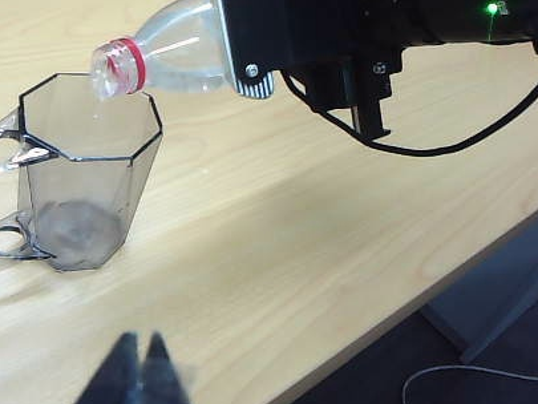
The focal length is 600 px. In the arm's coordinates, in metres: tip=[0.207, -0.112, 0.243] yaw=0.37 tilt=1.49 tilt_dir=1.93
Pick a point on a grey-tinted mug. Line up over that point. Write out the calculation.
Grey-tinted mug: at (84, 174)
Going straight down, the gripper lands: below the image
Offset right in the image ≈ -0.034 m
Offset up in the image ≈ 0.189 m
Image right, in the arm's axes = (cos(yaw), sin(yaw)) = (cos(0.37), sin(0.37)) = (0.932, 0.362)
Image up, in the arm's axes = (-sin(yaw), cos(yaw)) = (-0.362, 0.932)
Move = offset right × image right + offset up × image up = -0.034 × (0.932, 0.362) + 0.189 × (-0.362, 0.932) = (-0.100, 0.164) m
Goal = tip + move = (0.207, -0.112) + (-0.100, 0.164) = (0.107, 0.052) m
Distance to move = √((-0.100)² + 0.164²) = 0.192 m
Already lined up (within 0.02 m)? 0.192 ≥ 0.02, so no
